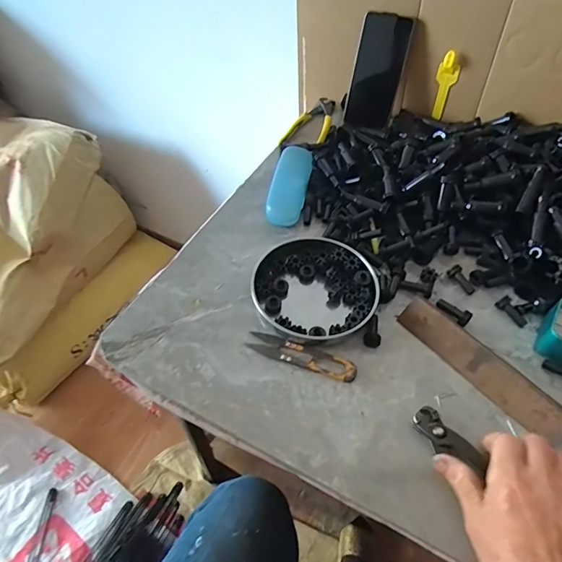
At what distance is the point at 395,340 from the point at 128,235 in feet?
3.678

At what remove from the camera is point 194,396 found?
407 mm

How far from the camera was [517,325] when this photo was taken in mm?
469

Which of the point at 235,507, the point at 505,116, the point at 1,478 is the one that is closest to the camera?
the point at 235,507

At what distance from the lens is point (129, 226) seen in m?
1.342

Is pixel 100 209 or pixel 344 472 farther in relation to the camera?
pixel 100 209

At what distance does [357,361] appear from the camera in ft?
1.421

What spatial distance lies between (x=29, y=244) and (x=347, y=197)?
902 millimetres

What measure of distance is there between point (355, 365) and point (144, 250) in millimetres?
1148

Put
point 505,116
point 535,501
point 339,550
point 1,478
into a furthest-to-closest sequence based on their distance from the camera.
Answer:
point 1,478, point 339,550, point 505,116, point 535,501

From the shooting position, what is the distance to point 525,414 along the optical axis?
1.292 ft

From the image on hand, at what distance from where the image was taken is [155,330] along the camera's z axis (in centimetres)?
45.4

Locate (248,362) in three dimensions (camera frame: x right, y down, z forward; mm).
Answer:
(-35, 86, 430)

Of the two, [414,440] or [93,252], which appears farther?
[93,252]

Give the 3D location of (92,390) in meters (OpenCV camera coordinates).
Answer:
(-0.560, 0.324, 1.210)

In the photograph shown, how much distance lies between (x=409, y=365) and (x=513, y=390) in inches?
3.88

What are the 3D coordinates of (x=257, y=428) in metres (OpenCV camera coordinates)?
(-0.022, 0.141, 0.389)

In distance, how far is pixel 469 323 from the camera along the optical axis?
1.533 feet

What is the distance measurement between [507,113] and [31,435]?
1.334 meters

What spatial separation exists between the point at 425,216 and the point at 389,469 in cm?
32.6

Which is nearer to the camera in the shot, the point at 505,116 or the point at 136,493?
the point at 505,116

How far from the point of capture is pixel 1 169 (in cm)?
105.2

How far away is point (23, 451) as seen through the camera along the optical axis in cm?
110.7
